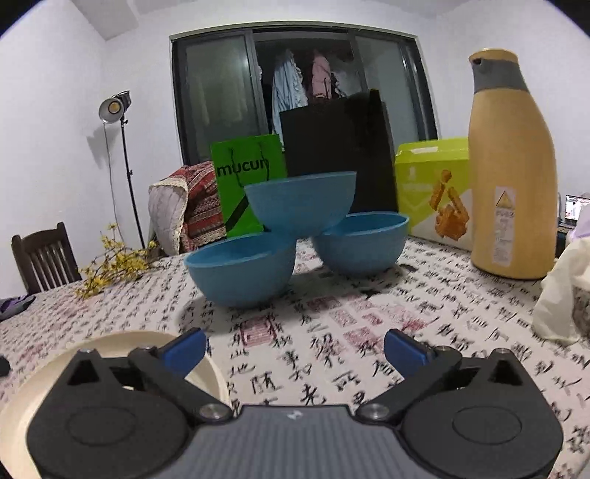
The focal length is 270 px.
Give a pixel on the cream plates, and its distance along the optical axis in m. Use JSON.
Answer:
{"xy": [207, 372], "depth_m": 0.162}

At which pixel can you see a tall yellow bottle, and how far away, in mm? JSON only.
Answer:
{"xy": [510, 177], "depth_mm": 242}

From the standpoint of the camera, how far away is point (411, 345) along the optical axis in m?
0.101

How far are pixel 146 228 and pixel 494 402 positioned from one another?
2.006 m

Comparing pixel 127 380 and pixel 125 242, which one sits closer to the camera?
pixel 127 380

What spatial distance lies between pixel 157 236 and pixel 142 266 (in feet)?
2.175

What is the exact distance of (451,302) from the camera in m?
0.264

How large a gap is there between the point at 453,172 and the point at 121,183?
1933 mm

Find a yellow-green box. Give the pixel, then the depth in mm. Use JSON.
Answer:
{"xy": [431, 183], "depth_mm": 445}

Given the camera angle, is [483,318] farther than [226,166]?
No

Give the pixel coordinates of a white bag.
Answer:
(560,294)

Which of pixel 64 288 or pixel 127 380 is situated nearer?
pixel 127 380

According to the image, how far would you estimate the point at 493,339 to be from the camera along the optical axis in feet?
0.620

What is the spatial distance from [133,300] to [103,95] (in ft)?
6.828

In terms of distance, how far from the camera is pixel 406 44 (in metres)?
1.952

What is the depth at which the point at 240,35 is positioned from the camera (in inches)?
65.75

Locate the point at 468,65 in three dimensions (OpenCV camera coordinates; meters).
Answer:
(1.813, -2.112, 1.860)

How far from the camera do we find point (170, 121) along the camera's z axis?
5.571 feet

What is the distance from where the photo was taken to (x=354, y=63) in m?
2.333

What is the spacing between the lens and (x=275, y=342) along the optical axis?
258mm

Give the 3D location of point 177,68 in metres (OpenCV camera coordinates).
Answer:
(-0.959, -1.601, 1.633)
